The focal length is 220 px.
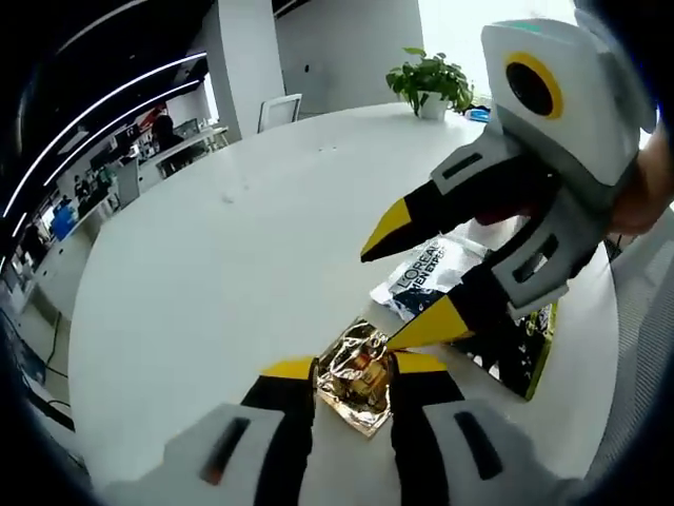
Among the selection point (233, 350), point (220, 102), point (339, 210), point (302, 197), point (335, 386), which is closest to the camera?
point (335, 386)

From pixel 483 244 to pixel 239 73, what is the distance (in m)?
2.826

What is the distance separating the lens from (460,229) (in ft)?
0.735

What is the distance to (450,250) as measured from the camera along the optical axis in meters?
0.197

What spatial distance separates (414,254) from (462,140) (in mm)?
516

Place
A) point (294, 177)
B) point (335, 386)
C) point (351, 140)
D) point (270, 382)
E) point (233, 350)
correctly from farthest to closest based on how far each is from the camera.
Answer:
point (351, 140) > point (294, 177) > point (233, 350) > point (335, 386) > point (270, 382)

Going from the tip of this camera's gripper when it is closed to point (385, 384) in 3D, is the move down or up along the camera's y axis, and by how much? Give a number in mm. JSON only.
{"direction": "down", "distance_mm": 34}

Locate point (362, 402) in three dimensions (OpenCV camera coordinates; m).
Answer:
(0.013, 0.093, 0.116)

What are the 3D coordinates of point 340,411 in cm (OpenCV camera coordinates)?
(-0.1, 9.9, 11.2)

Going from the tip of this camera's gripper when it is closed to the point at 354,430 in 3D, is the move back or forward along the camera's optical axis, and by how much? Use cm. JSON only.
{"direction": "back", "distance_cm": 2.2}

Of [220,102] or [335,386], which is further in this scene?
[220,102]

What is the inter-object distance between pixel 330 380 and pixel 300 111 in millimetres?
3624

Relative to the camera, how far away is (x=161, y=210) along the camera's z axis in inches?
15.26

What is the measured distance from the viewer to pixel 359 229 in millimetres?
243

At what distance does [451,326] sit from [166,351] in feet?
0.750

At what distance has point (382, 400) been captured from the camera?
0.115m

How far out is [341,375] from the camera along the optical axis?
0.130 metres

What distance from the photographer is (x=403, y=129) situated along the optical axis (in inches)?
23.63

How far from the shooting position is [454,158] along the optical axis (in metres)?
0.115

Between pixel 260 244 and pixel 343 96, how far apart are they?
294.9 centimetres

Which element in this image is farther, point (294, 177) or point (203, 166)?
point (203, 166)

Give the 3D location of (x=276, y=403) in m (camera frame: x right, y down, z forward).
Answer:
(-0.023, 0.053, 0.063)

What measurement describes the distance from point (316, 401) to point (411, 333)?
78mm

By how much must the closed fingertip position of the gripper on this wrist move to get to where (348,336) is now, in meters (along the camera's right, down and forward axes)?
(0.007, 0.010, 0.028)

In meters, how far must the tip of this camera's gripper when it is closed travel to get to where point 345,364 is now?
0.028

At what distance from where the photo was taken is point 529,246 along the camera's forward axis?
0.071 meters
